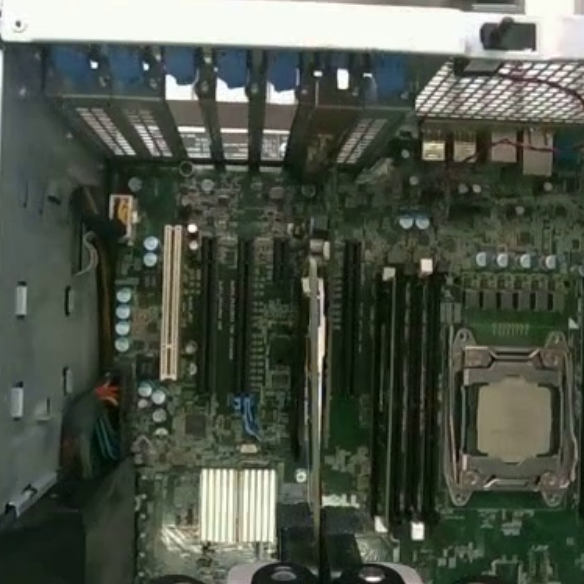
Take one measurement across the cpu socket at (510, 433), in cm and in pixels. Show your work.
Real size ≈ 8.3 cm
Edges: (509, 491), (514, 347)
Size in pixels = √((514 − 509)² + (491 − 347)²) = 144 px
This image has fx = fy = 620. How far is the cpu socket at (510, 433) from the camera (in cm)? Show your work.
Distance = focal length × real size / size in pixels = 620 × 8.3 / 144 = 35.7 cm
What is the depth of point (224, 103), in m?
0.26
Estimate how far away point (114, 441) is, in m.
0.33
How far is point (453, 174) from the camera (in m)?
0.36
